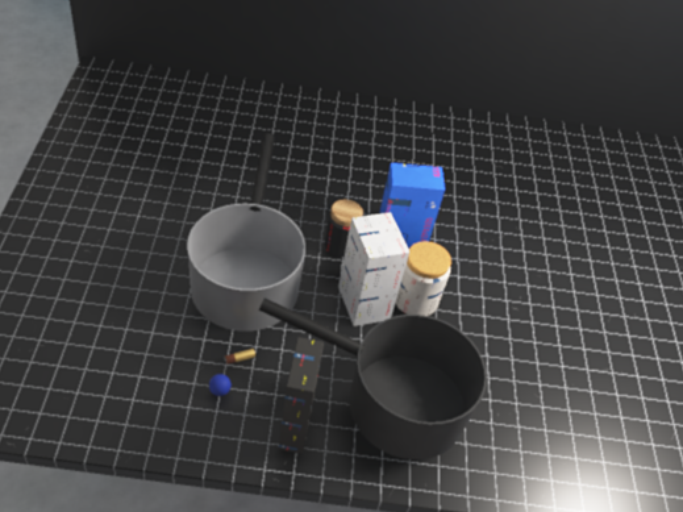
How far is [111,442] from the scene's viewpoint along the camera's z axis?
45.51 inches

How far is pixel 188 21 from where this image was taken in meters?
1.712

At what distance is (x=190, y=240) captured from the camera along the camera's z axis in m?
1.301

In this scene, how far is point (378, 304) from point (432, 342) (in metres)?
0.116

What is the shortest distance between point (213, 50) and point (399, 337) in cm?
86.2

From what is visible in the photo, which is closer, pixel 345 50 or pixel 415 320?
pixel 415 320

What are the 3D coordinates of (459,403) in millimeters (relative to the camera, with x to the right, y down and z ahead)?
(195, 244, 1279)

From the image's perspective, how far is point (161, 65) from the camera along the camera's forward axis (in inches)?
70.86

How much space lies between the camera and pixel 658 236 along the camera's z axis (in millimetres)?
1620

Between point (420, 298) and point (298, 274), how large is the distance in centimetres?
22.1

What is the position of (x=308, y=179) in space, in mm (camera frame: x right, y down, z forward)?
(-69, -158, 1604)

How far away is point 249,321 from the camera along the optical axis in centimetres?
130.7

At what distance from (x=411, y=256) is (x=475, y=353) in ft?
0.682

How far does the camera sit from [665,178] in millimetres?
1751

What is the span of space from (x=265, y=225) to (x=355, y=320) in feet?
0.789

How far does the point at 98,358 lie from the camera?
1252 mm

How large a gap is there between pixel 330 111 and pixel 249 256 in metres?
0.490

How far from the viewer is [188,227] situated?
1.473m

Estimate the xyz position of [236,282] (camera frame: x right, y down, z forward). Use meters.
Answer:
(-0.191, 0.048, 1.391)
